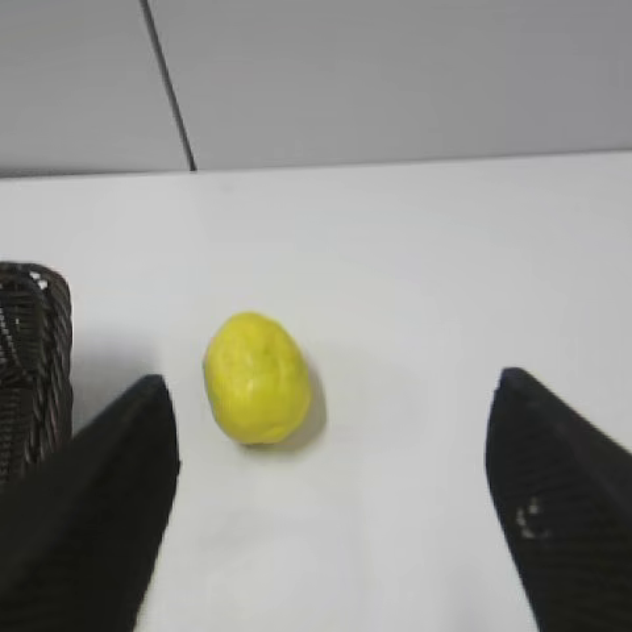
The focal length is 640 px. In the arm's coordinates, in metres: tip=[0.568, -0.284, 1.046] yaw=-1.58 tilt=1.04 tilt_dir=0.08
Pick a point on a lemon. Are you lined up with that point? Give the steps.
Lemon: at (258, 377)
Spot straight below the gripper: (404, 626)
Offset right in the picture ≈ -0.068 m
Offset up in the picture ≈ 0.116 m
Picture right, in the arm's axes = (cos(yaw), sin(yaw)) = (cos(-1.58), sin(-1.58)) = (-0.009, -1.000)
Picture up, in the arm's axes = (-sin(yaw), cos(yaw)) = (1.000, -0.009)
Move = offset right × picture right + offset up × picture up = -0.068 × (-0.009, -1.000) + 0.116 × (1.000, -0.009) = (0.117, 0.067) m
Target = tip + move = (0.568, -0.284) + (0.117, 0.067) = (0.685, -0.217) m
Distance to move = √(0.117² + 0.067²) = 0.135 m
Lined up (within 0.02 m)? 0.135 ≥ 0.02, so no
